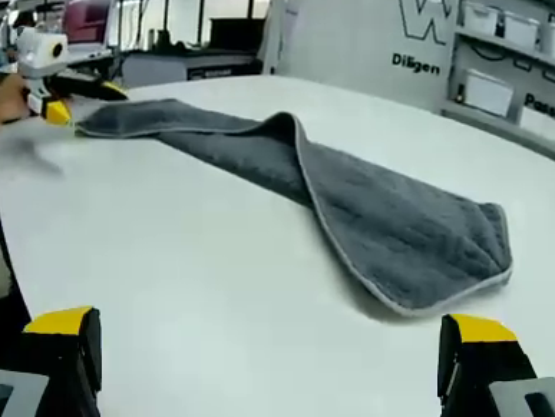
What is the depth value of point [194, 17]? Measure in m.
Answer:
4.100 m or so.
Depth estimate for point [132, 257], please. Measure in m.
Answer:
0.223 m.
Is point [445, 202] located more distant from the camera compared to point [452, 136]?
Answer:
No.
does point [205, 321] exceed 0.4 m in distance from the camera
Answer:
No.
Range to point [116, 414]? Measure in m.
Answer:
Estimated at 0.115 m.
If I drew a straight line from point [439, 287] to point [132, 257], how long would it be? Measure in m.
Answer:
approx 0.247 m
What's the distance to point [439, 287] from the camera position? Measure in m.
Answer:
It's about 0.215 m away.
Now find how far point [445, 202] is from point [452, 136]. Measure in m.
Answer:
Around 0.499 m.
